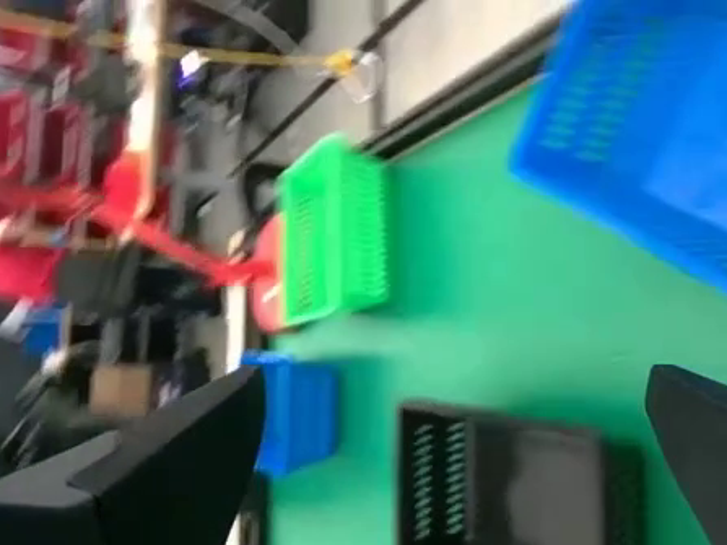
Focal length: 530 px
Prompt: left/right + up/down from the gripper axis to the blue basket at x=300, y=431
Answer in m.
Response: Left by 0.112 m, down by 0.243 m

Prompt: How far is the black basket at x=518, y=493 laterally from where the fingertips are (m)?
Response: Right by 0.059 m

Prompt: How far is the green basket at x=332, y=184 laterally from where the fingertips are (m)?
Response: Left by 0.072 m

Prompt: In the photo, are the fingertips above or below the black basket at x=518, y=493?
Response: Above

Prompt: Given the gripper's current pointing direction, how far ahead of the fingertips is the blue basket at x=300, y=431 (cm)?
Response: 33.0 cm

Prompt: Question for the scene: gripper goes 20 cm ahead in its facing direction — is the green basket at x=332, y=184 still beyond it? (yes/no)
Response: Yes

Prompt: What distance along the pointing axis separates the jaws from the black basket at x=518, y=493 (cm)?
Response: 16.8 cm

